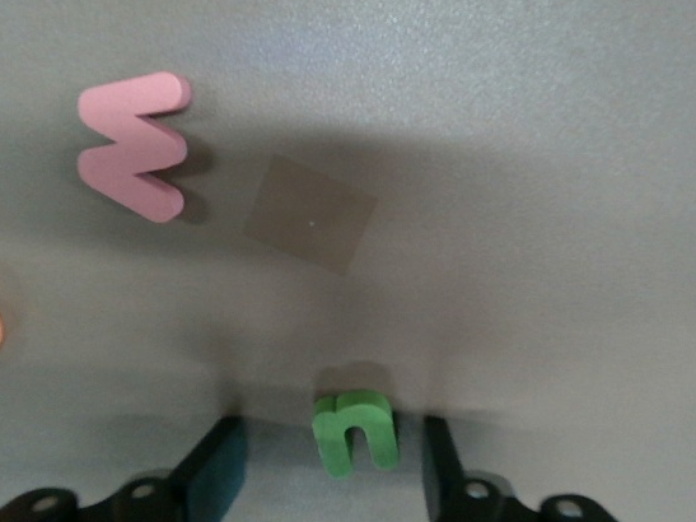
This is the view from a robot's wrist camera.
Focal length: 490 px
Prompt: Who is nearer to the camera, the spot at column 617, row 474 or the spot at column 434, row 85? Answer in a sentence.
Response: Looking at the spot at column 617, row 474 and the spot at column 434, row 85, what sits nearer the lens is the spot at column 434, row 85.

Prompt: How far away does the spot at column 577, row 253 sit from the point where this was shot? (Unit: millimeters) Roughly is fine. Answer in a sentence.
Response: The photo places the spot at column 577, row 253 at a depth of 135 mm.

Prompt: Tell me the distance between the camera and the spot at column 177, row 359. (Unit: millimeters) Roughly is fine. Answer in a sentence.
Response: Looking through the camera, the spot at column 177, row 359 is about 145 mm away.

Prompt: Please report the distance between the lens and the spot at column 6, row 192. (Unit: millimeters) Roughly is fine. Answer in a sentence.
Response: In camera coordinates, the spot at column 6, row 192 has a depth of 132 mm.

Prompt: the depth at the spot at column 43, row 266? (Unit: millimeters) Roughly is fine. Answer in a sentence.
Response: The spot at column 43, row 266 appears at a camera distance of 138 mm.

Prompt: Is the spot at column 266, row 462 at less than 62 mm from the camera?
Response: No

